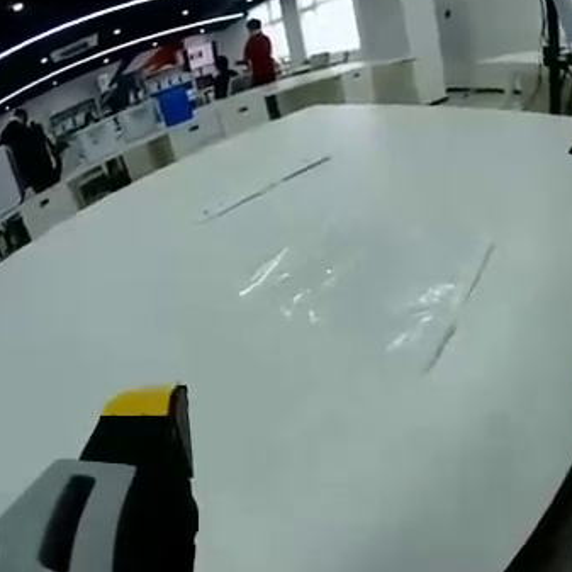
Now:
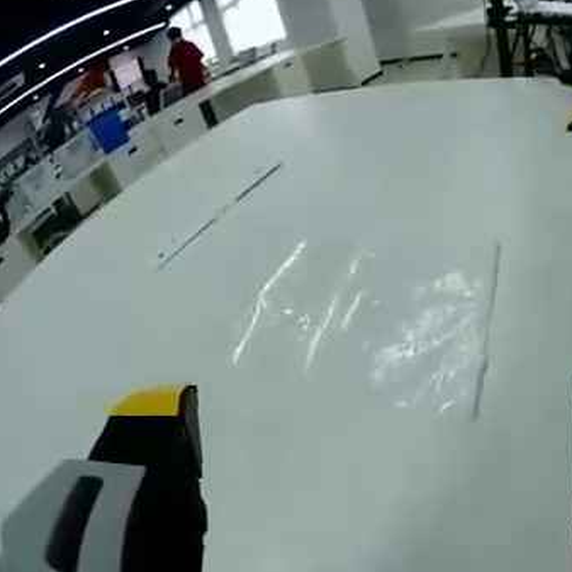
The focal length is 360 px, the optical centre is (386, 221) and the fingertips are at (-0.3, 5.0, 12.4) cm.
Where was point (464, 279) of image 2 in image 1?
[453, 268]
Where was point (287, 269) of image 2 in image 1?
[309, 240]
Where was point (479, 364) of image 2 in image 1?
[445, 336]
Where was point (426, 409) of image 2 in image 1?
[391, 364]
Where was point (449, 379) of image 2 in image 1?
[417, 344]
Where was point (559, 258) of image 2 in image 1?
[541, 264]
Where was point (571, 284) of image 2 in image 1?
[545, 286]
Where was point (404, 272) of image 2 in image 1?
[408, 257]
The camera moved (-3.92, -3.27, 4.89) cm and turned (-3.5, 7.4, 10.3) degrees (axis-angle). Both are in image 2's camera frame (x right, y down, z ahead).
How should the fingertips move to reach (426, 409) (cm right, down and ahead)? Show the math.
Match in image 1: (391, 364)
Lens distortion: too large to triangulate
Estimated depth ≈ 21.2 cm
Right of the camera ≈ 2.7 cm
Down from the camera ≈ 12.3 cm
From the fingertips = (right, down, depth) − fingertips = (2.7, 12.3, 21.2) − (-0.3, 5.0, 12.4) = (3.0, 7.3, 8.8) cm
Between the fingers? no
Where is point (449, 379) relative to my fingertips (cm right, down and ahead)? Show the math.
Match in image 1: (417, 344)
Lens distortion: too large to triangulate
Estimated depth ≈ 22.6 cm
Right of the camera ≈ 4.3 cm
Down from the camera ≈ 10.8 cm
From the fingertips = (right, down, depth) − fingertips = (4.3, 10.8, 22.6) − (-0.3, 5.0, 12.4) = (4.6, 5.8, 10.2) cm
Between the fingers? no
